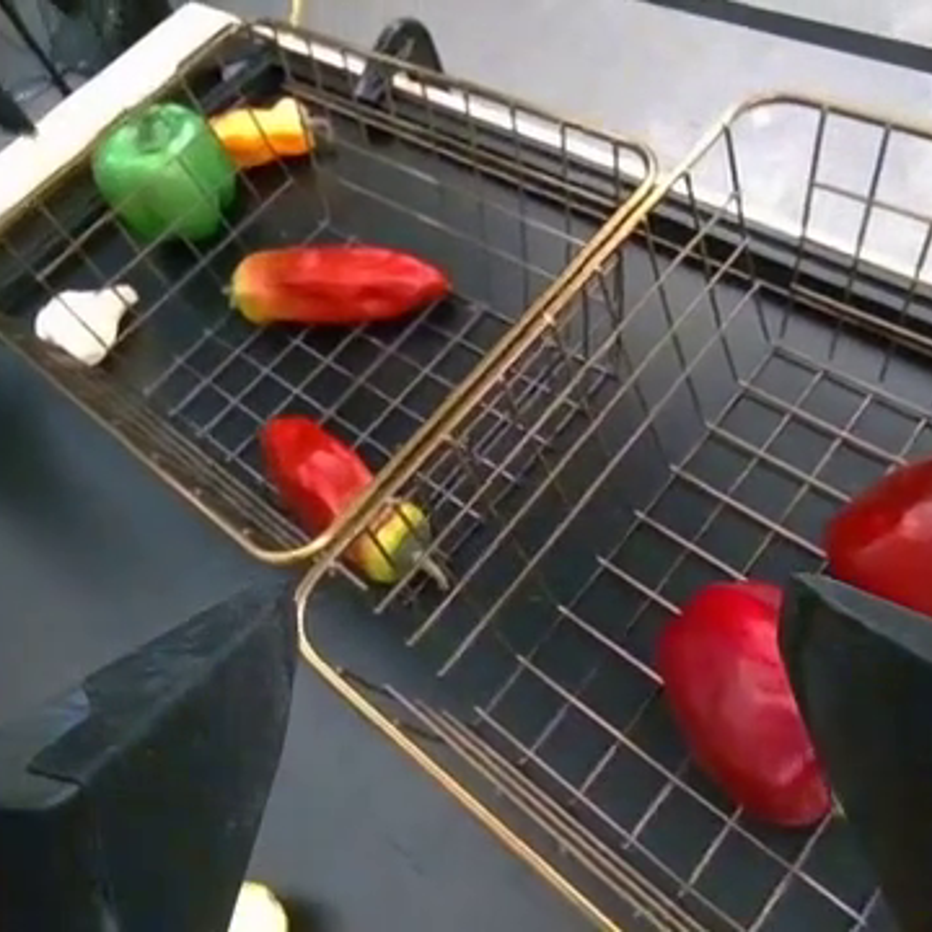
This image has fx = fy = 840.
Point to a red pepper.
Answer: (340, 286)
